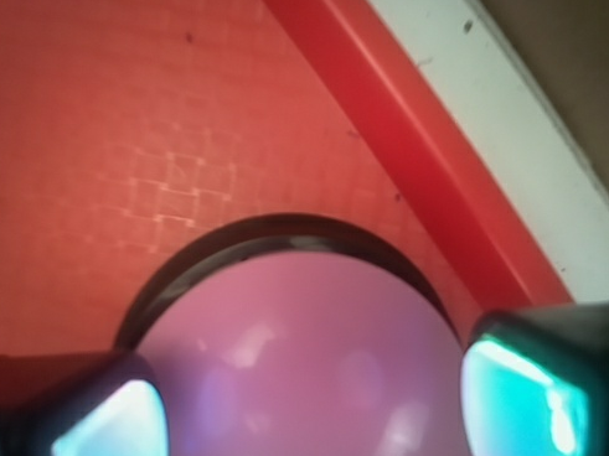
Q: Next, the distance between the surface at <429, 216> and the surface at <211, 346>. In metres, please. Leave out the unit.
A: 0.067
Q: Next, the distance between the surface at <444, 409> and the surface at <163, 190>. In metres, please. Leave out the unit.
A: 0.085
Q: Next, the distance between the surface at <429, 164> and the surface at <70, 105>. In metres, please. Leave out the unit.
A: 0.095
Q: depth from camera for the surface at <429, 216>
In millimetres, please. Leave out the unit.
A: 109
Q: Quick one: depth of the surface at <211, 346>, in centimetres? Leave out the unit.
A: 7.3
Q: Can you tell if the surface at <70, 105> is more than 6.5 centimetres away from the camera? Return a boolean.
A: True
